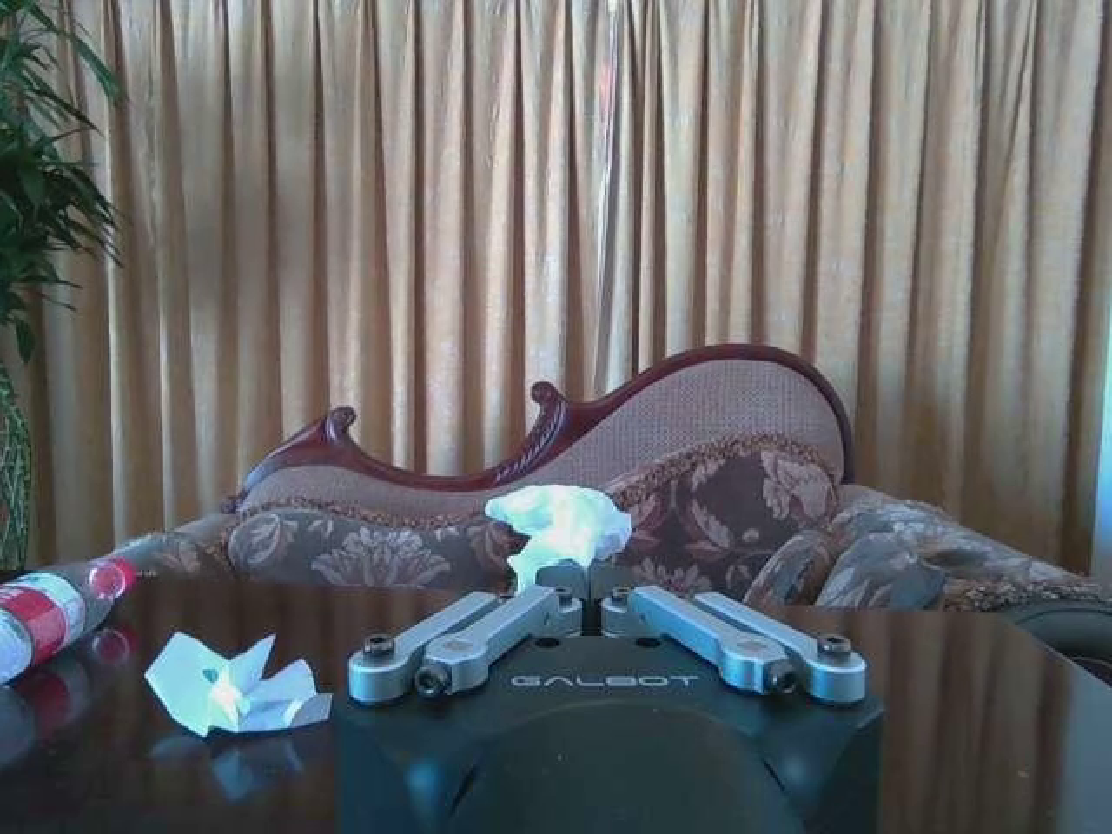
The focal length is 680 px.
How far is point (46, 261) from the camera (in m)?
1.91
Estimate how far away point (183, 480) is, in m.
2.48
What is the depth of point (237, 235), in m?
2.41
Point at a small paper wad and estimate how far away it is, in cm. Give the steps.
Pixel: (205, 690)
Edges: (148, 683), (315, 686)
Size in the image = √((315 - 148)² + (686 - 683)²) = 167 px
Real size ≈ 10.1 cm
Distance = focal length × real size / size in the image = 680 × 10.1 / 167 = 41.1 cm
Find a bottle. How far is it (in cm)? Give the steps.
Pixel: (52, 607)
Edges: (36, 572), (74, 640)
Size in the image = √((74 - 36)² + (640 - 572)²) = 78 px
Real size ≈ 5.9 cm
Distance = focal length × real size / size in the image = 680 × 5.9 / 78 = 51.4 cm
